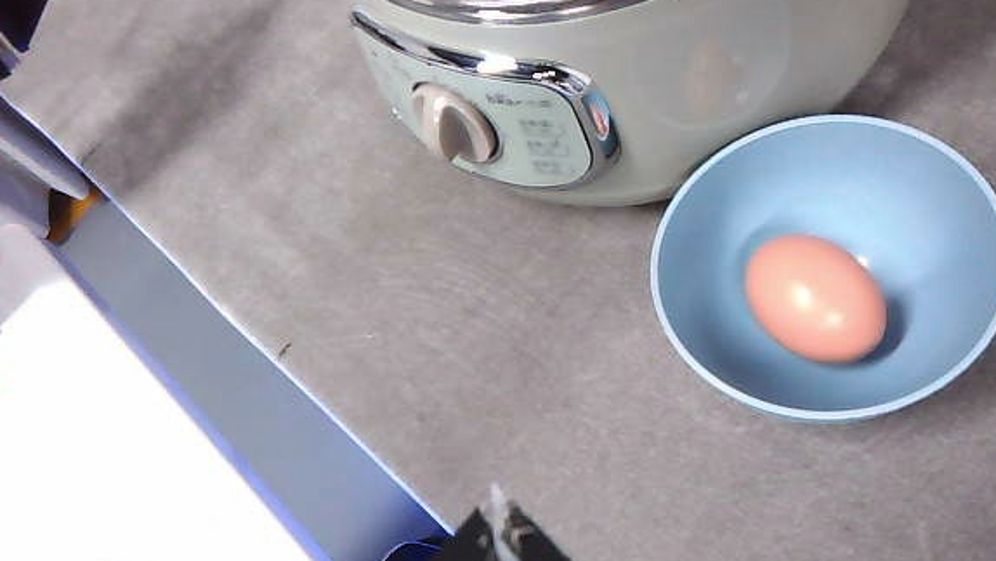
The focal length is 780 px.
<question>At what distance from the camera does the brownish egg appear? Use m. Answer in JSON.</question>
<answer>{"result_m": 0.298}</answer>
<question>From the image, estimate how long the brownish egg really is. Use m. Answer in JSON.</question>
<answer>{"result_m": 0.059}</answer>
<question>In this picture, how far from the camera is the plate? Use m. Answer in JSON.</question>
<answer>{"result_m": 0.320}</answer>
